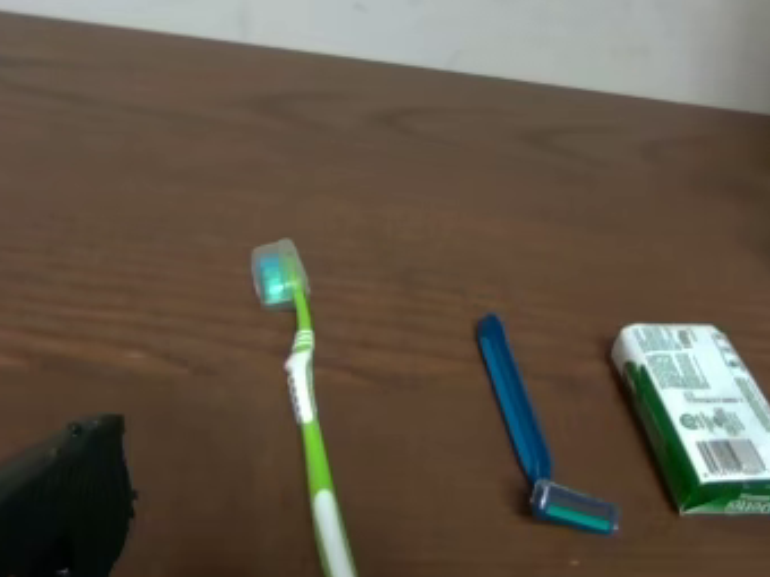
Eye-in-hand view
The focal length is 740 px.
(1) Whats the length of the green packet
Report lengths in cm. Roughly is fine. Leave out the unit.
Solution: 9
